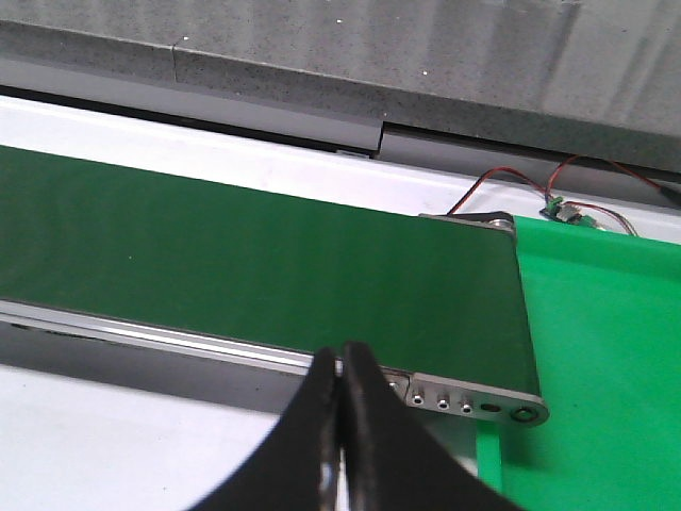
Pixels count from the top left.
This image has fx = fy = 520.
- Between pixel (48, 398) and pixel (480, 177), which is nearer the lens?
- pixel (48, 398)
- Please determine how far apart pixel (249, 422) and pixel (85, 42) are.
- 16.8 inches
- farther from camera: pixel (85, 42) or pixel (249, 422)?
- pixel (85, 42)
- Estimate how far from the lens pixel (567, 192) is.
- 23.1 inches
- Find the real distance, not the image one, between pixel (227, 87) and pixel (48, 398).
- 13.5 inches
- What is the depth value of pixel (674, 101)?
- 22.7 inches
